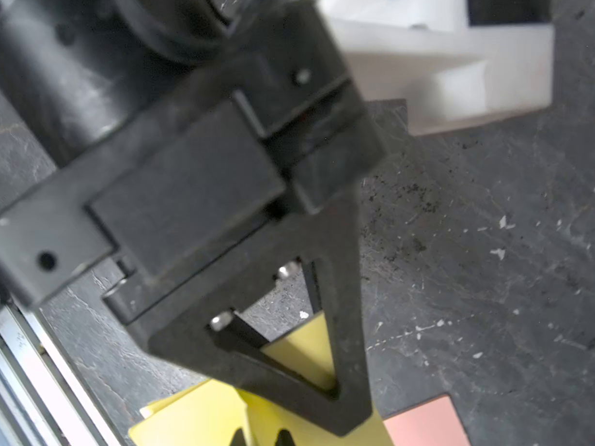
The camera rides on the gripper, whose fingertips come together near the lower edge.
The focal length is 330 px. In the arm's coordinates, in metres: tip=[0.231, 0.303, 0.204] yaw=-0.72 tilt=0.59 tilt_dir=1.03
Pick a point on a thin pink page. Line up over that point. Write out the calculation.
Thin pink page: pixel (426, 429)
Going straight down, the gripper lands at: (268, 443)
Error right in the image ≈ 0.109 m
Error up in the image ≈ -0.059 m (as if seen from straight overhead; perspective puts the point's pixel above the landing spot)
Image right, in the arm's axes = (cos(yaw), sin(yaw)) = (cos(-0.72), sin(-0.72)) = (0.752, -0.659)
Image up, in the arm's axes = (-sin(yaw), cos(yaw)) = (0.659, 0.752)
Move = error right × image right + error up × image up = 0.109 × (0.752, -0.659) + (-0.059) × (0.659, 0.752) = (0.043, -0.116) m
Goal = tip + move = (0.231, 0.303) + (0.043, -0.116) = (0.274, 0.187) m
Length of the move = √(0.043² + (-0.116)²) = 0.124 m
Lined up to begin with (within 0.02 m)? 0.124 ≥ 0.02, so no
